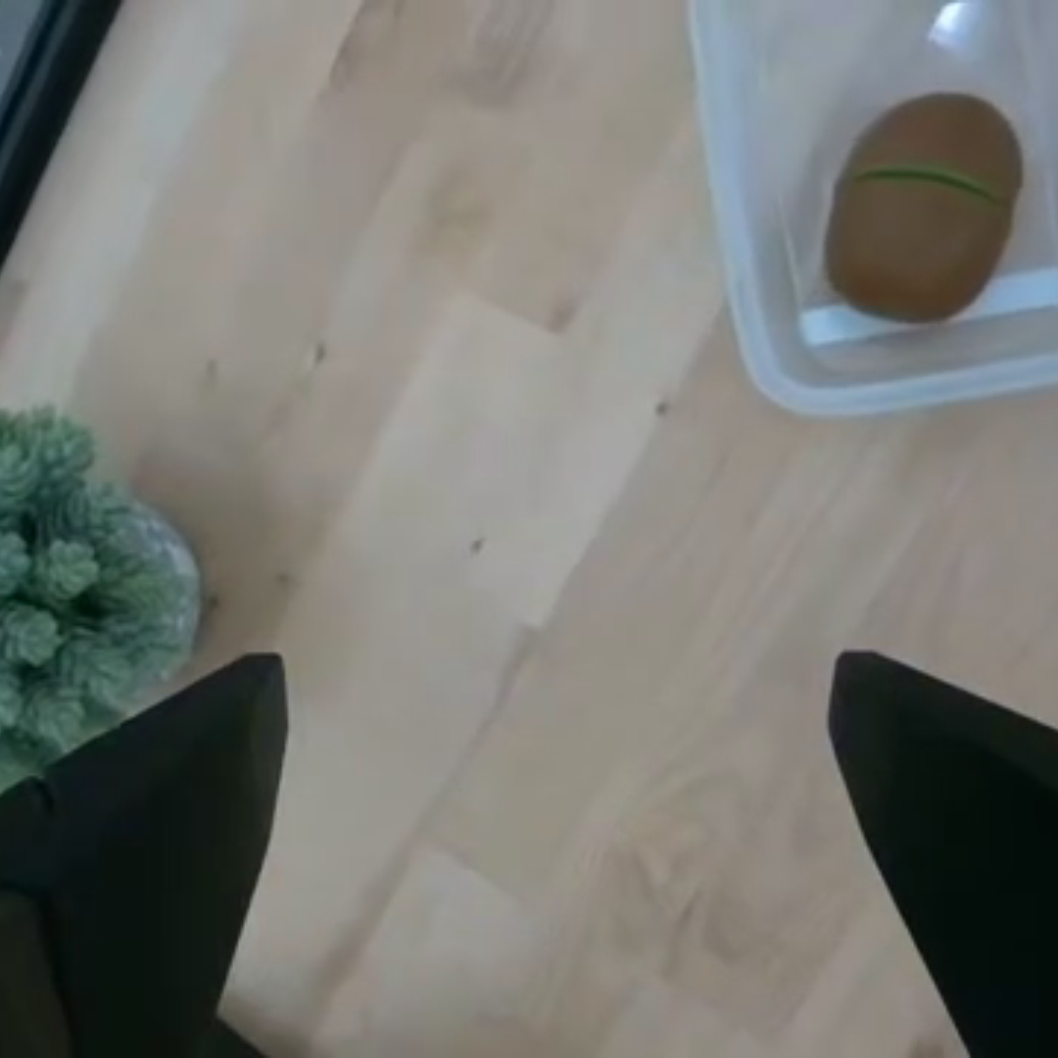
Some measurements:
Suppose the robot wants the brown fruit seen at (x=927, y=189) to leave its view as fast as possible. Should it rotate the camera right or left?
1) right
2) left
2
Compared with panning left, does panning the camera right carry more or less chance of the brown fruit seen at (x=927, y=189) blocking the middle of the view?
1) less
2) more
2
